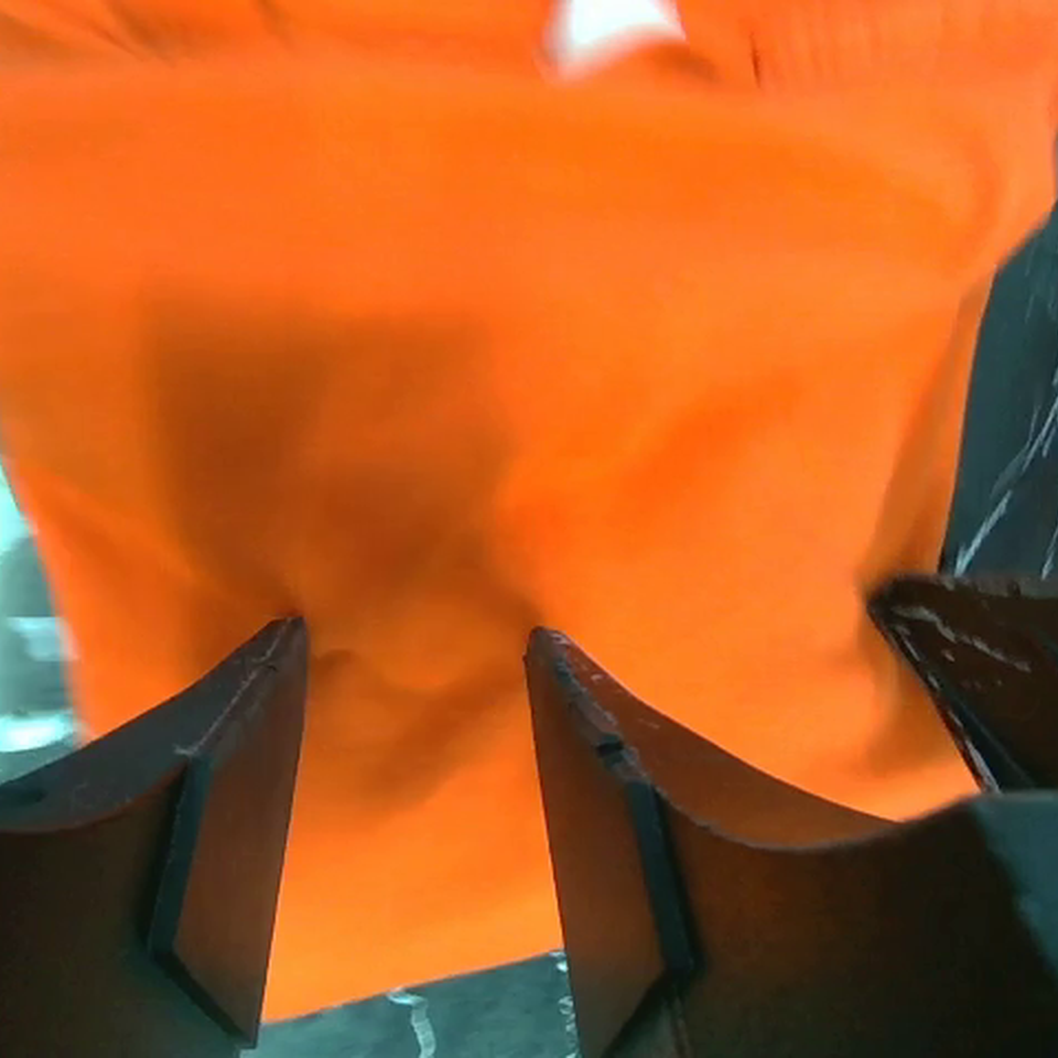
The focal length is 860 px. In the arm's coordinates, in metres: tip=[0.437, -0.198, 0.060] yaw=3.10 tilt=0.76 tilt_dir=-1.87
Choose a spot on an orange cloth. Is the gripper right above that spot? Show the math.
Orange cloth: at (373, 329)
Going straight down, the gripper lands at: (390, 617)
Error right in the image ≈ -0.004 m
Error up in the image ≈ 0.056 m
Image right, in the arm's axes = (cos(yaw), sin(yaw)) = (cos(3.10), sin(3.10)) = (-0.999, 0.042)
Image up, in the arm's axes = (-sin(yaw), cos(yaw)) = (-0.042, -0.999)
Move = error right × image right + error up × image up = -0.004 × (-0.999, 0.042) + 0.056 × (-0.042, -0.999) = (0.002, -0.056) m
New position = tip + move = (0.437, -0.198) + (0.002, -0.056) = (0.439, -0.254) m
Distance to move = √(0.002² + (-0.056)²) = 0.056 m
Lined up (within 0.02 m)? 0.056 ≥ 0.02, so no
